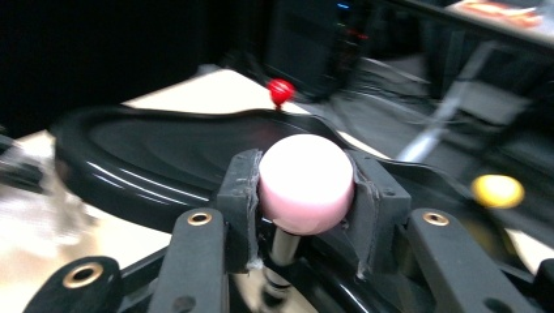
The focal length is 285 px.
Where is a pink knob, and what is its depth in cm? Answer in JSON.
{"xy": [307, 183], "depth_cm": 8.2}
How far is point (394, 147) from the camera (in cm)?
157.6
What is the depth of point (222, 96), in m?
0.57
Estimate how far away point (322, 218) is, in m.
0.08
